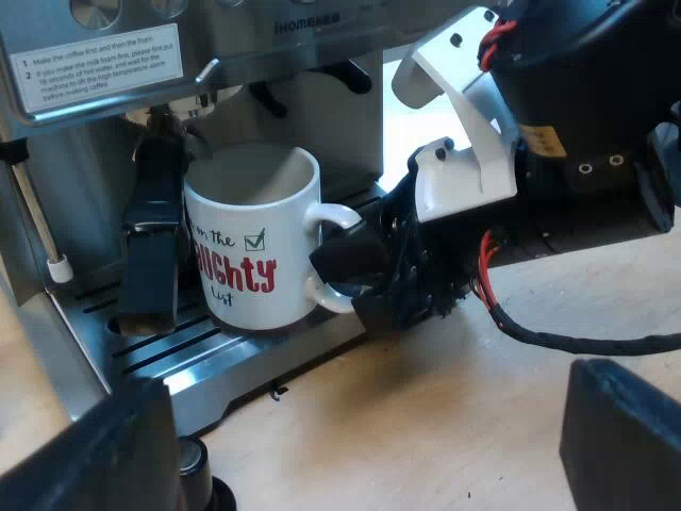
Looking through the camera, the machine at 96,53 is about 0.27 m away.
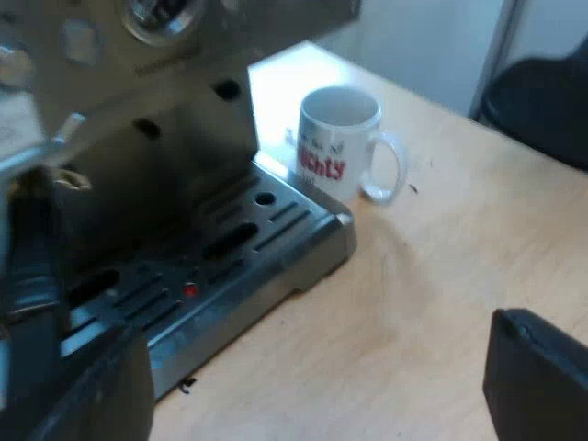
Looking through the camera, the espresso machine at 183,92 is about 0.29 m away.
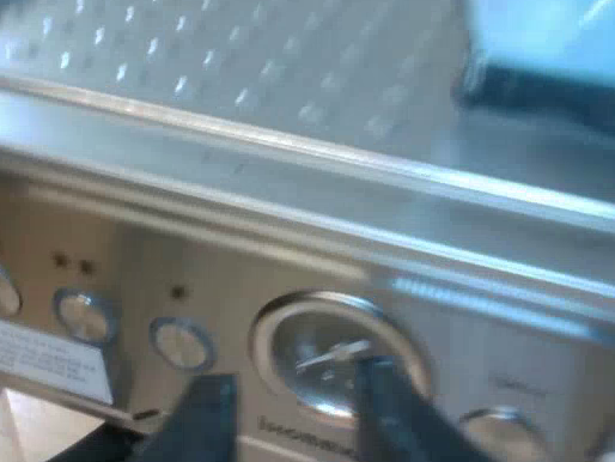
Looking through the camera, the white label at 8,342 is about 0.22 m away.
